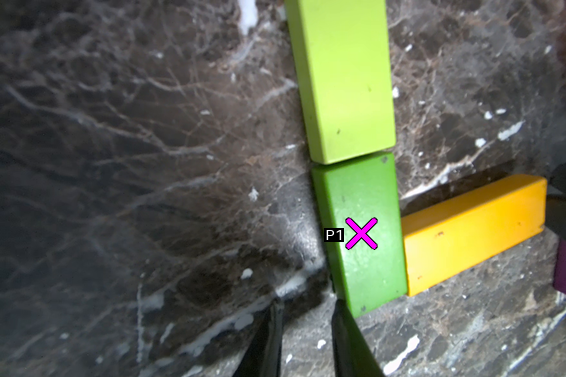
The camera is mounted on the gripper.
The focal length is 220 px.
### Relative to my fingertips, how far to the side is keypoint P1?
Right by 2.3cm

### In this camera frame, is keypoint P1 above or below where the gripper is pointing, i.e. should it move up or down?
Up

